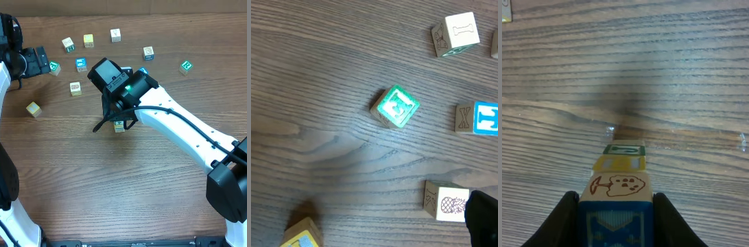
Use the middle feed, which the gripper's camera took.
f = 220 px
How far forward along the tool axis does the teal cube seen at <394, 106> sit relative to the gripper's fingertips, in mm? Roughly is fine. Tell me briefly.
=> Roughly 117 millimeters.
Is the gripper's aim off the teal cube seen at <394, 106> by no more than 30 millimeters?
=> nope
